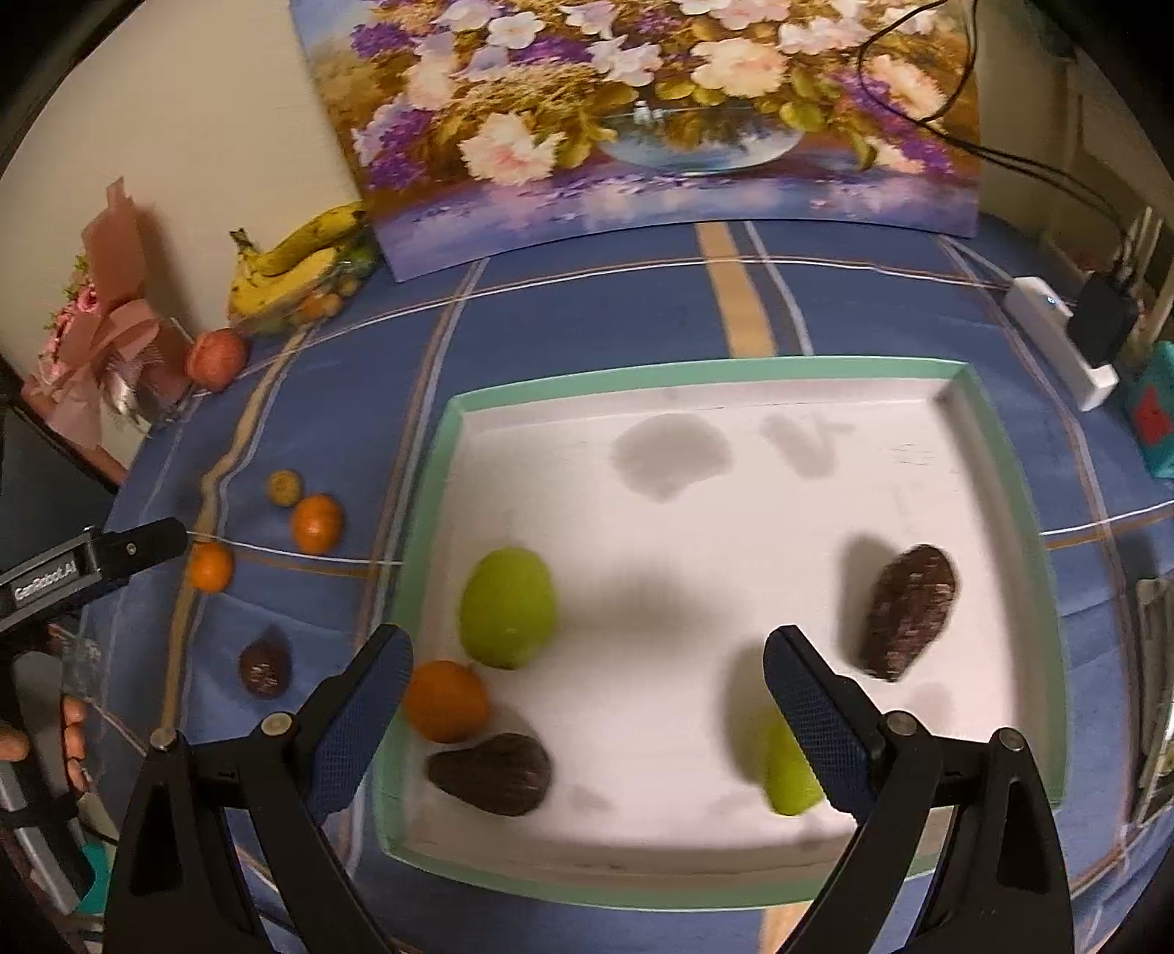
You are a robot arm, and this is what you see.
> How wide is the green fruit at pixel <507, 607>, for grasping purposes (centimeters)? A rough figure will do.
4 cm
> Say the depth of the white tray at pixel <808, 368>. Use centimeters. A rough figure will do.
20 cm
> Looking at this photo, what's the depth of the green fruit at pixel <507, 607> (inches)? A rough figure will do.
6 in
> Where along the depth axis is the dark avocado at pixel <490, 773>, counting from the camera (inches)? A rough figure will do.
6 in
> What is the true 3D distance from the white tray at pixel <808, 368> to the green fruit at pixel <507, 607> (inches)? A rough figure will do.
7 in
